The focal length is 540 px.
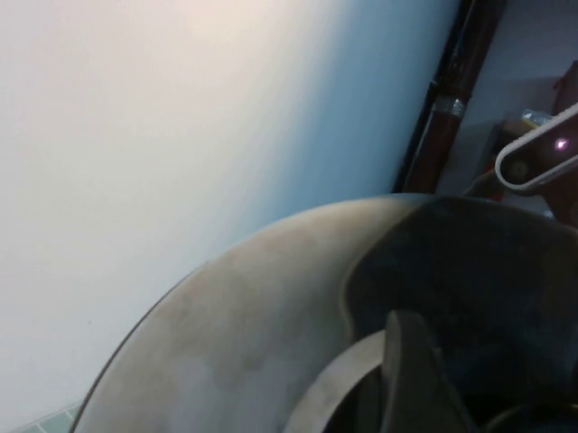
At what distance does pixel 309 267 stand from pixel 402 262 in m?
0.027

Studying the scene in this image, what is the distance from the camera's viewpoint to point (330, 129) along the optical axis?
1189 millimetres

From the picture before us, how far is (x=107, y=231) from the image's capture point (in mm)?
656

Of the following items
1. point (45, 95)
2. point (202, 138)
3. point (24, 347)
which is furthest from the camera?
point (202, 138)

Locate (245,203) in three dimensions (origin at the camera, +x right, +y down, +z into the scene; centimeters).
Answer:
(-7.3, -3.8, 98.5)

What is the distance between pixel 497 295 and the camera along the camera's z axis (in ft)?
0.501

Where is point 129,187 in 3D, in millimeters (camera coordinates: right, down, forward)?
(-188, -45, 660)

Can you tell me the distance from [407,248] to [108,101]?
19.08 inches

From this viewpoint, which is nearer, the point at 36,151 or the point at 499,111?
the point at 36,151

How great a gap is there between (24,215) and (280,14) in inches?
19.21

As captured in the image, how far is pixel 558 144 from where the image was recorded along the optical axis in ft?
0.861

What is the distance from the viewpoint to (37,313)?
603 millimetres

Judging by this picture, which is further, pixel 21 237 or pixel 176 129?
pixel 176 129

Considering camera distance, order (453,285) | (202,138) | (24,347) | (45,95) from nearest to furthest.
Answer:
(453,285) < (45,95) < (24,347) < (202,138)

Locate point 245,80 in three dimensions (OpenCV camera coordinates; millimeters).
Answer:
(-60, -213, 811)

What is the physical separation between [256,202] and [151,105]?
418mm

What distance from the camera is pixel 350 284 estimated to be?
0.149m

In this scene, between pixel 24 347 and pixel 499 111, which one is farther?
pixel 499 111

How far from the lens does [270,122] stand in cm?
93.9

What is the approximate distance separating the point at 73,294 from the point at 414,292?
22.66 inches

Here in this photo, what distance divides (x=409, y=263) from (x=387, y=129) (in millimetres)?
1362

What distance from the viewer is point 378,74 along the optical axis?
4.244ft

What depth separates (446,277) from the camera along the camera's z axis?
6.06 inches
